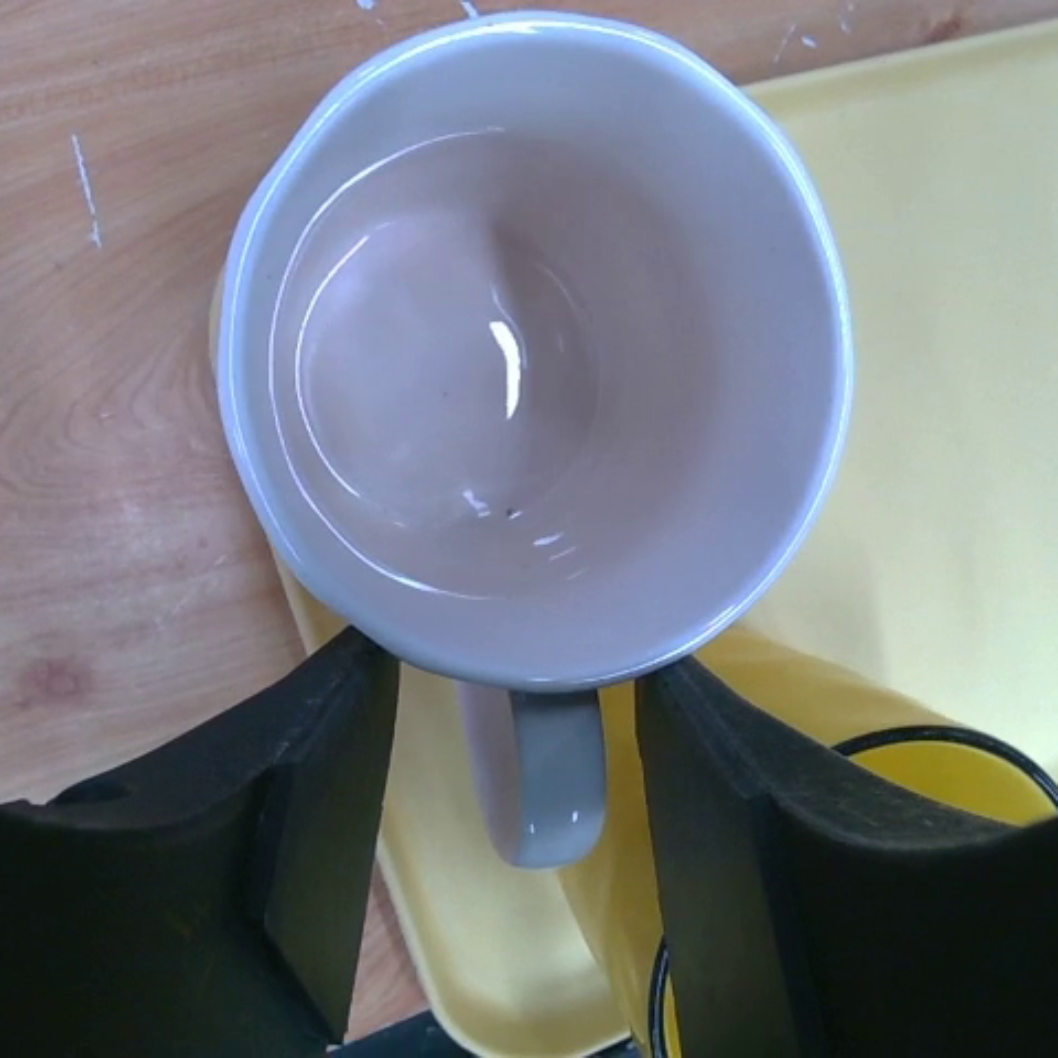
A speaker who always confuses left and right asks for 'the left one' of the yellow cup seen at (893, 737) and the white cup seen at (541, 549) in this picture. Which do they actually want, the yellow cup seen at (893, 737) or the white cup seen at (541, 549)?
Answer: the yellow cup
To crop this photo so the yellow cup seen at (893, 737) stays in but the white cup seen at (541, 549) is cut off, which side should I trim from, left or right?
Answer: left
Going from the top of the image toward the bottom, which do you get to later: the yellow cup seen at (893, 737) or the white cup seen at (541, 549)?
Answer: the yellow cup
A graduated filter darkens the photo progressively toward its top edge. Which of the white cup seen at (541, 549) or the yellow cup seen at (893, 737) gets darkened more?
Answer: the white cup
